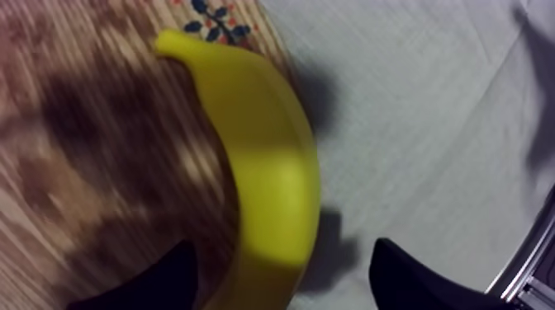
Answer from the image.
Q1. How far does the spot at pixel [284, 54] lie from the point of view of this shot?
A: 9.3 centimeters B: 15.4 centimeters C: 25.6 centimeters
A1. B

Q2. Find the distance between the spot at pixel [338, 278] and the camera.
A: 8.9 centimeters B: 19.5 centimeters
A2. B

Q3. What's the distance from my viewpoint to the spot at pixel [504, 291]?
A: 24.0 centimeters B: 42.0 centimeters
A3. A

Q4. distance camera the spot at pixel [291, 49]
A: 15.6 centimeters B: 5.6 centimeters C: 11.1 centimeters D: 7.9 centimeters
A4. A

